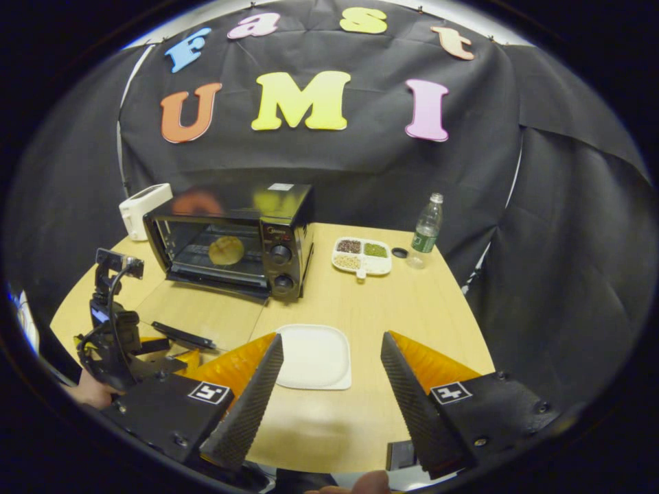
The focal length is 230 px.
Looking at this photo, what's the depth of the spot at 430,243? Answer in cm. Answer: I'd estimate 50.7 cm.
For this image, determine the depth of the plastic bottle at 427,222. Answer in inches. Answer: Its depth is about 19.3 in.
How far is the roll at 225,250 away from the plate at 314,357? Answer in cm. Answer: That's roughly 31.5 cm.
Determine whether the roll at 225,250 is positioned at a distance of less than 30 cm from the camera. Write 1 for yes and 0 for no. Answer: 0
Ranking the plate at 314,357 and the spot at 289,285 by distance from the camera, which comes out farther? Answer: The farther one is the spot at 289,285.
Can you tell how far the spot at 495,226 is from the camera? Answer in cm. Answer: Around 79.6 cm.
